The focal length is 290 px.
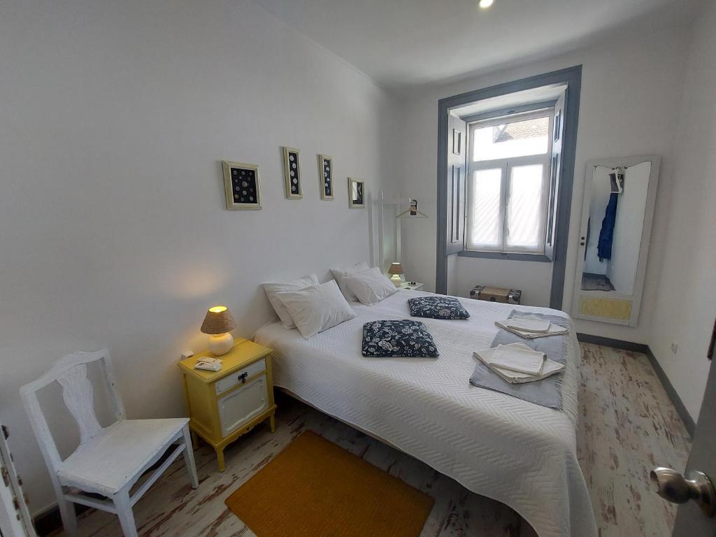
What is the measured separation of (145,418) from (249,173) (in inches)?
65.2

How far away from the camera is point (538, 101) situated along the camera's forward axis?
332cm

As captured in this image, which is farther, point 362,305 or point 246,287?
point 362,305

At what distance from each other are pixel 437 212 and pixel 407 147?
948 mm

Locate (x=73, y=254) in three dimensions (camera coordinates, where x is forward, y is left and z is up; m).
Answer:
(1.37, 1.34, 0.07)

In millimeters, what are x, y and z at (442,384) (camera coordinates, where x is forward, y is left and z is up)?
(1438, -419, -574)

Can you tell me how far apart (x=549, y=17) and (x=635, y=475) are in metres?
3.11

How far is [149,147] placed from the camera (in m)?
1.59

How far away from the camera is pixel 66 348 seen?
4.53 ft

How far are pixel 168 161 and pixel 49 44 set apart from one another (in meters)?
0.60

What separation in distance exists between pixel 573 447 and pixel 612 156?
2833 mm

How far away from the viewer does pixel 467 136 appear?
3814 millimetres

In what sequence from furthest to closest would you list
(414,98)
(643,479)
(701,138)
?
1. (414,98)
2. (701,138)
3. (643,479)

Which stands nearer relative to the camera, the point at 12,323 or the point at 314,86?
the point at 12,323

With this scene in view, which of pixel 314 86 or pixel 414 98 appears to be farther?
pixel 414 98

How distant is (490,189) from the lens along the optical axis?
3781 mm

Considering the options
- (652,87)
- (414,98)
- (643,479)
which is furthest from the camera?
(414,98)

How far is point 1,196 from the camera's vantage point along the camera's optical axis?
1.18m

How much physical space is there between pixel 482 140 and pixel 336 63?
2130mm

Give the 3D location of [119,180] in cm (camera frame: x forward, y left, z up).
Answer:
(150, 122, 45)

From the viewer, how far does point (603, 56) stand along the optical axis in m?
2.64

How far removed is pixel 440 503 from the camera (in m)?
1.46

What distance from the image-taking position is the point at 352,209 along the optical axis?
3098 mm
